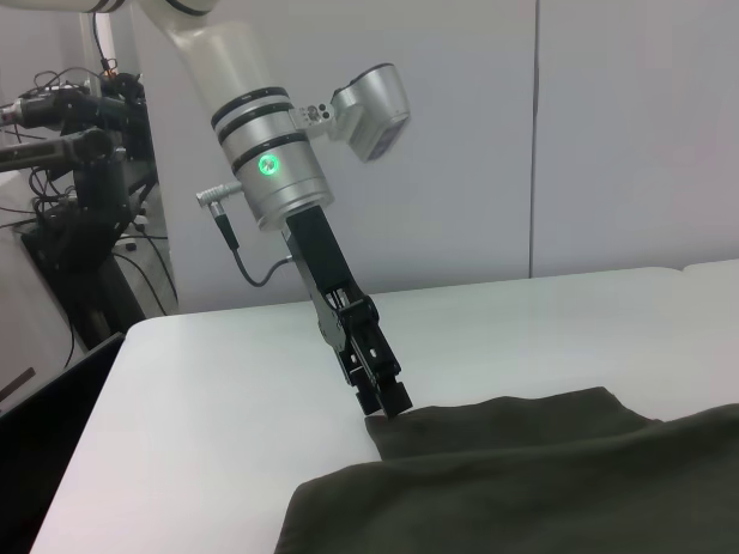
Operator: Between the point at column 56, row 470 and the point at column 266, row 542, how far is it (cm)?
Robot: approximately 30.8 cm
Operator: What's the range from the camera to the point at column 540, row 29 (cm)?
Robot: approximately 73.7 cm
Operator: Check whether the point at column 270, row 351 lies at a greater depth than the point at column 466, row 261. Reply YES or NO.
Robot: NO
Operator: The point at column 676, row 131 — depth (cm)?
Robot: approximately 78.8 cm
Operator: how far away is the point at column 56, row 470 from the camera in this shot
Give it in cm.
Robot: approximately 63.9 cm
Operator: Find the depth of the point at column 19, row 146. Give it in cm.
Robot: approximately 140.1 cm
